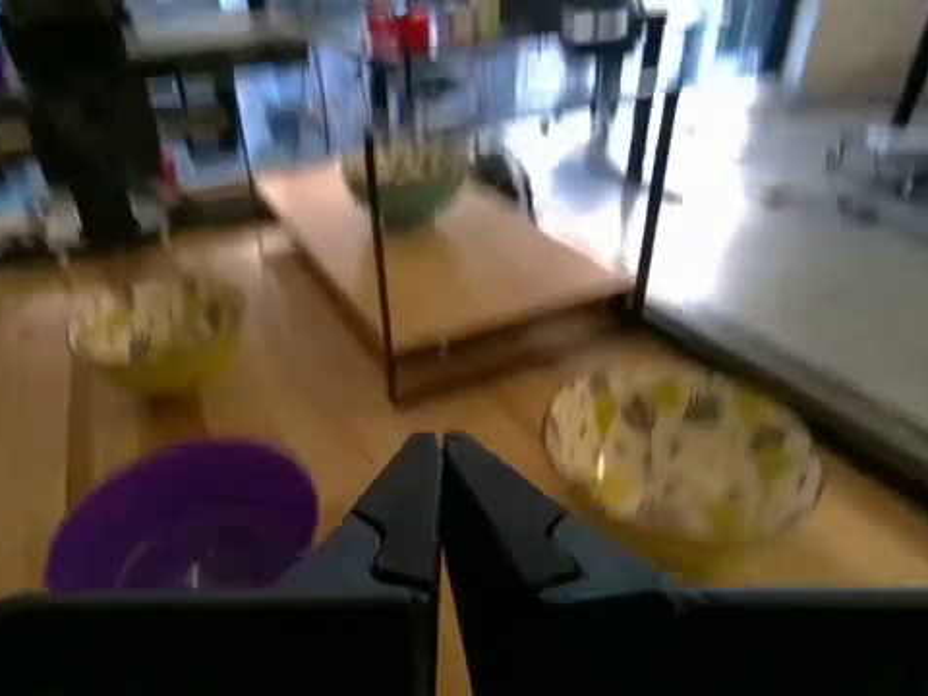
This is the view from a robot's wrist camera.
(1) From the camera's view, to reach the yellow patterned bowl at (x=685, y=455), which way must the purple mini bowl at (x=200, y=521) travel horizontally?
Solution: right
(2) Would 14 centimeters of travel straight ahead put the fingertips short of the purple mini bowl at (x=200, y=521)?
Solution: yep
